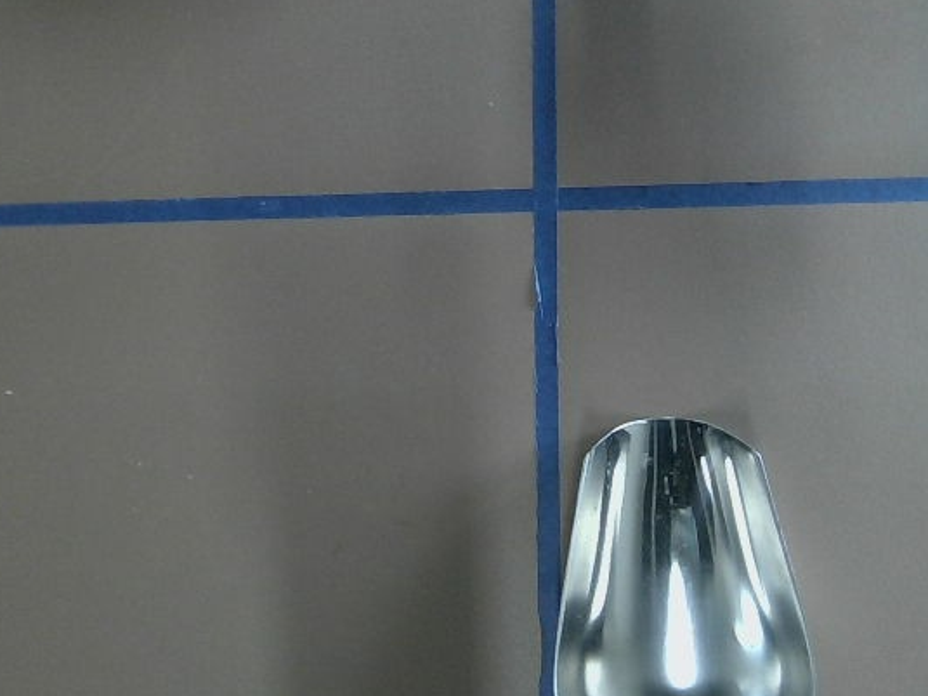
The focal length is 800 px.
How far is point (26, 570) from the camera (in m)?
0.359
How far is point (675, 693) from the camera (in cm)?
31.7
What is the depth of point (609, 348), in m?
0.341
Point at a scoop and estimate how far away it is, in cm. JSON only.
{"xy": [686, 637], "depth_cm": 31.8}
